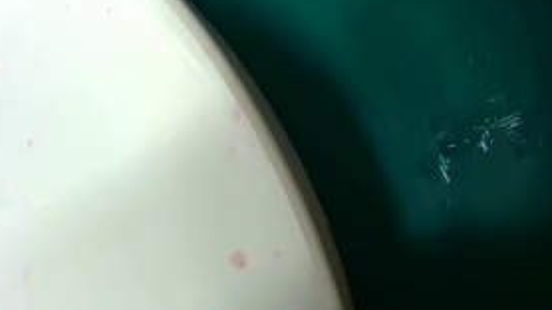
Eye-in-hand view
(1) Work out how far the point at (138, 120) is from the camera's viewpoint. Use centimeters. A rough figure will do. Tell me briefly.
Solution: The point at (138, 120) appears at a camera distance of 11 centimeters.
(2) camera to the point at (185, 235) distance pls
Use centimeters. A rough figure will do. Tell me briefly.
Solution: From the lens, the point at (185, 235) is about 11 centimeters away.
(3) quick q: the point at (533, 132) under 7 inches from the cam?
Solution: yep
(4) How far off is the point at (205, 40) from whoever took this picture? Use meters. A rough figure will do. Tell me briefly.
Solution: Relative to the camera, the point at (205, 40) sits at a depth of 0.10 meters.
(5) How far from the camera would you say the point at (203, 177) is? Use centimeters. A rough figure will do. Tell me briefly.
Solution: The point at (203, 177) sits 11 centimeters from the camera.
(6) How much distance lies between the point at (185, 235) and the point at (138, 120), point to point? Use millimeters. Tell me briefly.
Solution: Straight-line distance, the point at (185, 235) to the point at (138, 120): 21 millimeters.
